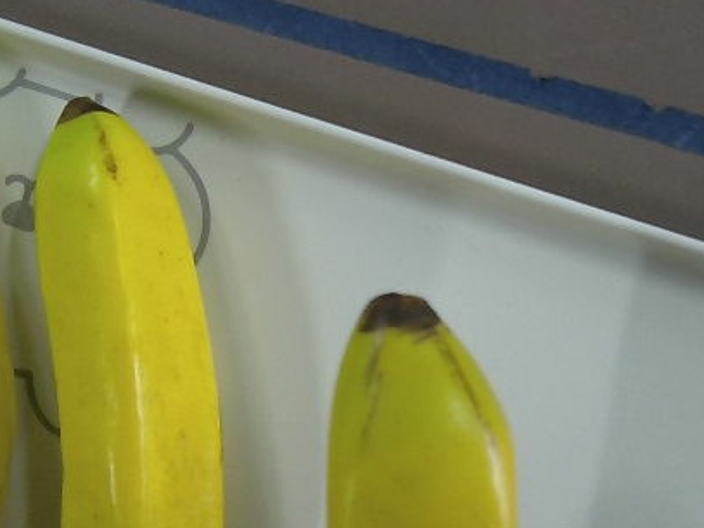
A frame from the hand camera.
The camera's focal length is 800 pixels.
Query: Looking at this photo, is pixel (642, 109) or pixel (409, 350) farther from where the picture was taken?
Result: Pixel (642, 109)
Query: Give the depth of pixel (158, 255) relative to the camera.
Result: 0.206 metres
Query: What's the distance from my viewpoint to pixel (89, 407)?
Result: 0.201 metres
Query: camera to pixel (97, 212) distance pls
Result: 0.202 metres
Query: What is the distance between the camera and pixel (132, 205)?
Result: 0.203 metres
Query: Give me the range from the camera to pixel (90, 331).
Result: 0.201 metres
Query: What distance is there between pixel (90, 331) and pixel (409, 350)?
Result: 0.097 metres
